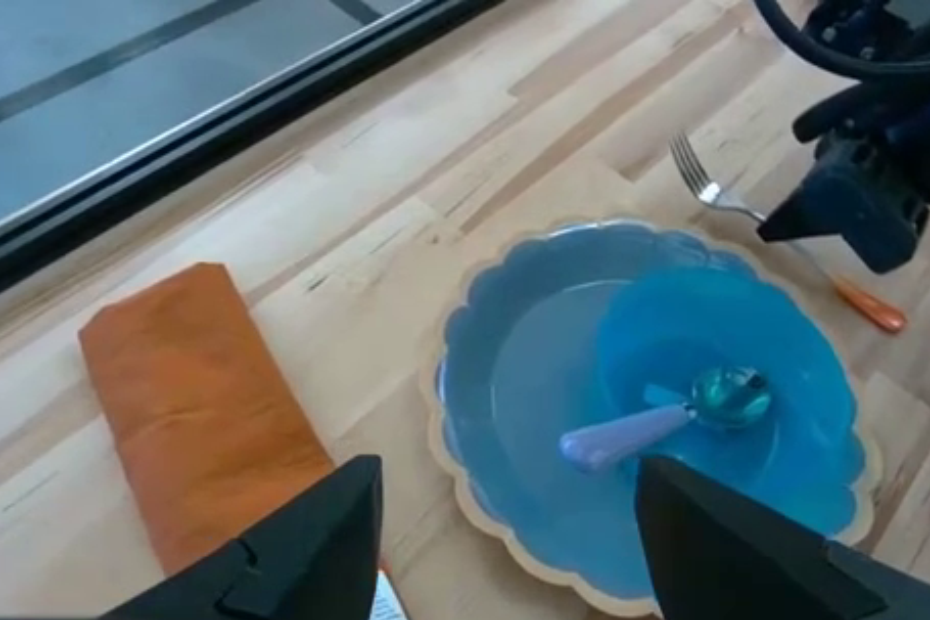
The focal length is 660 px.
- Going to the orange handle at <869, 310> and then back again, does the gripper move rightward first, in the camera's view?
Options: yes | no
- yes
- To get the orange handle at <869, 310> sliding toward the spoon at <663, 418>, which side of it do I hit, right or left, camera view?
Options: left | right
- right
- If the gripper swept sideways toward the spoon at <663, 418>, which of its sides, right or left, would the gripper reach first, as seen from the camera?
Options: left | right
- left
